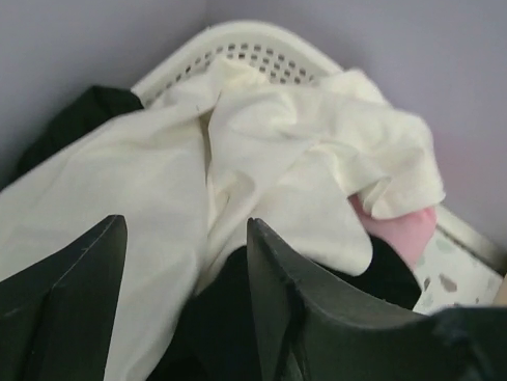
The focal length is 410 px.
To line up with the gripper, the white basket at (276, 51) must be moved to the left in this image.
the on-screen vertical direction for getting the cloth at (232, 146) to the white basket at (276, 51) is up
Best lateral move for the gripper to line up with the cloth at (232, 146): right.
